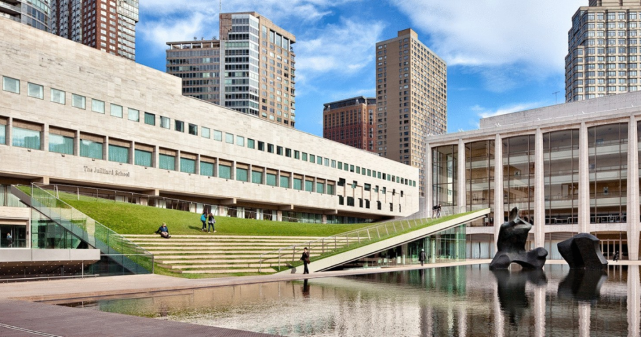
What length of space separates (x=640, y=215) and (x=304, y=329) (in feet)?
206

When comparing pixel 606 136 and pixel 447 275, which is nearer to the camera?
pixel 447 275

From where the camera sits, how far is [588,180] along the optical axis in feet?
216

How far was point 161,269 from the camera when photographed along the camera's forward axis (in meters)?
26.9

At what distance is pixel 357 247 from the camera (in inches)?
1410

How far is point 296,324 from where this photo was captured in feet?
40.4

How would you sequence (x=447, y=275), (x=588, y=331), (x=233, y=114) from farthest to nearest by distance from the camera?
(x=233, y=114)
(x=447, y=275)
(x=588, y=331)

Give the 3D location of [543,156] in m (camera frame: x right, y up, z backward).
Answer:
(28.62, 1.57, -69.44)

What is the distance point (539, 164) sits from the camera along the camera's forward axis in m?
68.9

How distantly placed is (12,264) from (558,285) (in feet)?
76.6

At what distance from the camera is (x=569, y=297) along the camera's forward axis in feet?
61.0

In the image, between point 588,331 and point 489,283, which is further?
point 489,283

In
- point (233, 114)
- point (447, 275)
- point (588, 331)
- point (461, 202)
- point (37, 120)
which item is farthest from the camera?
point (461, 202)

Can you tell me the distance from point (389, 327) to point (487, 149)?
6658 centimetres

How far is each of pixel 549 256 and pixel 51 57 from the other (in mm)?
59385

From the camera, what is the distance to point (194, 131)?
185 feet

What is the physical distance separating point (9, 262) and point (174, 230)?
53.8 feet

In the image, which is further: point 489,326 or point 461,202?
point 461,202

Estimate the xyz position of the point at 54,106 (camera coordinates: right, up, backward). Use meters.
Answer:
(-21.47, 4.98, -43.62)

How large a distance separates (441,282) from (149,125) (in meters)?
35.3

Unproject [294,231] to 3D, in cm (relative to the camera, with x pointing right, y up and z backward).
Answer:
(-243, -589, -5053)

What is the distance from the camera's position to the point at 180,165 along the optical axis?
5447 centimetres

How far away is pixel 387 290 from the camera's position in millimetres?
21422
